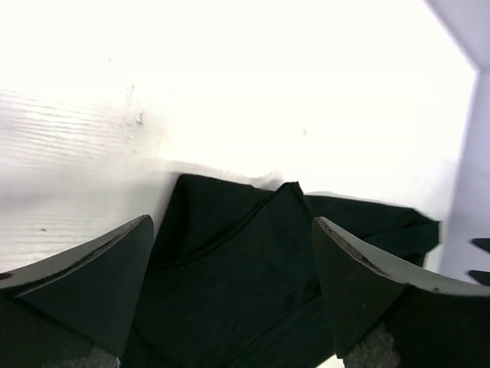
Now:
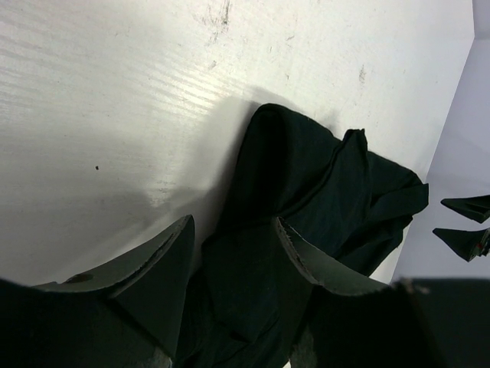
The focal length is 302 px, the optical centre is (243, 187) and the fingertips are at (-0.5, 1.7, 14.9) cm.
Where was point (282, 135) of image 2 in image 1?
[188, 197]
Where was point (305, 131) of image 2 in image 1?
[212, 192]
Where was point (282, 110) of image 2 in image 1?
[189, 179]
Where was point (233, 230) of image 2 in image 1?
[150, 271]
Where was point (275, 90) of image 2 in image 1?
[199, 161]
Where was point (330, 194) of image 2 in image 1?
[253, 239]
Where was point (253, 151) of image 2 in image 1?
[172, 210]
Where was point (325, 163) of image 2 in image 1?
[243, 215]
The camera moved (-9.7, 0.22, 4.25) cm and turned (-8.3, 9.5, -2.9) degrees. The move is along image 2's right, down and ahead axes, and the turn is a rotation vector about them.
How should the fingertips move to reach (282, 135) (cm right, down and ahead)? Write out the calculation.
Same point in image 1: (188, 197)
Lens distortion: small
Without the rotation = (188, 197) rotated by (8.3, -9.5, 2.9) degrees = (134, 148)
Parallax in x = 134 - 282 = -148 px
Pixels from centre = 134 - 243 = -109 px
Depth = (focal length * move right - pixels from centre * move ahead) / parallax = (302 * (-9.7) - (-109) * 4.25) / (-148) = (-2929.4 - (-463.25)) / (-148) = -2466.15 / (-148) = 16.7 cm
Right of the camera = (x - centre x) * depth / focal length = (282 - 243) * 16.7 / 302 = 2.2 cm
Down from the camera = (y - centre y) * depth / focal length = (135 - 187) * 16.7 / 302 = -2.9 cm
Offset = (right, down, depth) - fingertips = (2.2, -2.9, 16.7) - (-0.5, 1.7, 14.9) = (2.7, -4.6, 1.8) cm
Between the fingers? no
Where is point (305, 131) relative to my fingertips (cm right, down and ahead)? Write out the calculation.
Same point in image 1: (212, 192)
Lens distortion: small
Without the rotation = (212, 192) rotated by (8.3, -9.5, 2.9) degrees = (160, 144)
Parallax in x = 160 - 305 = -145 px
Pixels from centre = 160 - 243 = -83 px
Depth = (focal length * move right - pixels from centre * move ahead) / parallax = (302 * (-9.7) - (-83) * 4.25) / (-145) = (-2929.4 - (-352.75)) / (-145) = -2576.65 / (-145) = 17.8 cm
Right of the camera = (x - centre x) * depth / focal length = (305 - 243) * 17.8 / 302 = 3.7 cm
Down from the camera = (y - centre y) * depth / focal length = (131 - 187) * 17.8 / 302 = -3.3 cm
Offset = (right, down, depth) - fingertips = (3.7, -3.3, 17.8) - (-0.5, 1.7, 14.9) = (4.2, -5.0, 2.9) cm
Between the fingers? no
